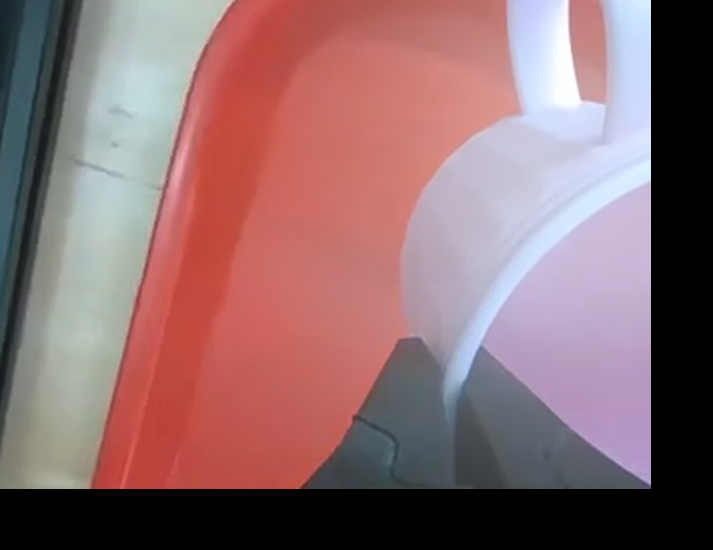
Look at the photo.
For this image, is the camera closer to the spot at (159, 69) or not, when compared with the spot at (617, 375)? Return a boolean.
False

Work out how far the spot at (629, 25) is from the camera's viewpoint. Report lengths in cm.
8.9

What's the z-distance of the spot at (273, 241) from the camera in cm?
21.3

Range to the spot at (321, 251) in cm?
21.3

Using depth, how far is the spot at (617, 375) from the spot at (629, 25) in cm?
7.9

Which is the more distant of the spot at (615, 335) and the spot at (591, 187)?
spot at (615, 335)

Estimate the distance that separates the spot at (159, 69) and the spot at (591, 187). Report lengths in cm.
15.0

